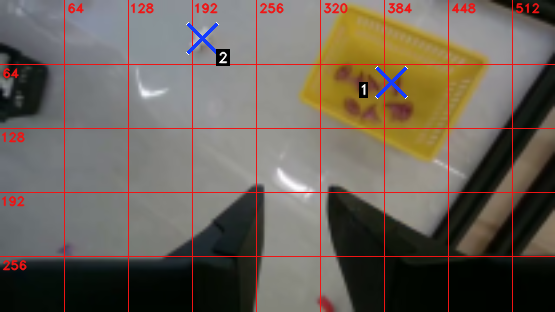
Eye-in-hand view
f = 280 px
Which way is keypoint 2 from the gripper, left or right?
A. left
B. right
A

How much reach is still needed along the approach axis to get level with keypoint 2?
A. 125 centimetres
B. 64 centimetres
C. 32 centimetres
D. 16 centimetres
C

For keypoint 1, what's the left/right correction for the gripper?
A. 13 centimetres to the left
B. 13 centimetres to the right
B

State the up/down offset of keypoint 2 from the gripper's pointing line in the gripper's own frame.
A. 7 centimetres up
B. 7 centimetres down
A

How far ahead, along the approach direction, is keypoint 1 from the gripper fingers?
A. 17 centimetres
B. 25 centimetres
B

